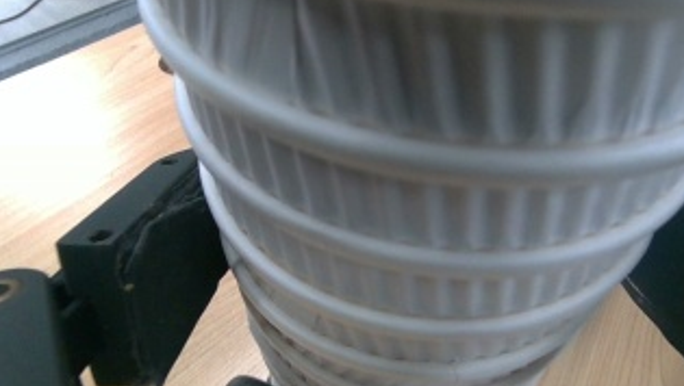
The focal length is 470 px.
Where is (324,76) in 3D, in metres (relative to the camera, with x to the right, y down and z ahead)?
(-0.001, -0.009, 0.035)

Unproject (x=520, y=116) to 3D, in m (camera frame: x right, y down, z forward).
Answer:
(0.013, -0.006, 0.033)

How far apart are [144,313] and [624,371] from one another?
0.24 meters

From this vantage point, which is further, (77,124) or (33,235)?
(77,124)

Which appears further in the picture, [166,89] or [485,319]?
[166,89]

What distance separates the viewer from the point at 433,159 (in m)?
0.04

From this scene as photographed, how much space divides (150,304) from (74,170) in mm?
294

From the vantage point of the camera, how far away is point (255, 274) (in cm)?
6.2

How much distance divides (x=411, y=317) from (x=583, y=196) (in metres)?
0.02

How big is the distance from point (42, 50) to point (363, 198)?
73.27 inches

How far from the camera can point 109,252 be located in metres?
0.07

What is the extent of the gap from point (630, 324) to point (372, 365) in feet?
0.79

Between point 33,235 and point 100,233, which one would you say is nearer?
point 100,233

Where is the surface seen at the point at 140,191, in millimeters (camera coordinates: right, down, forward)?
(-34, 0, 82)

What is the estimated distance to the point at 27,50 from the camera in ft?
5.17

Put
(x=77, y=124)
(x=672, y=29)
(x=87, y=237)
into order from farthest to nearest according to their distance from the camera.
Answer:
(x=77, y=124)
(x=87, y=237)
(x=672, y=29)

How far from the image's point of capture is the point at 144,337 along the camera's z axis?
7.5 centimetres

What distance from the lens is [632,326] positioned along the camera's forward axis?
242 mm

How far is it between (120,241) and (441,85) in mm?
57

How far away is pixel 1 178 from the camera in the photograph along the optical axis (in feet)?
1.06

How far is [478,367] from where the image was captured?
6.1cm

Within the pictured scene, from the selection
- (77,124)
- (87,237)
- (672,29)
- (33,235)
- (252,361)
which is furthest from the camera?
(77,124)

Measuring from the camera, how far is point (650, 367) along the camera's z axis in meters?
0.23
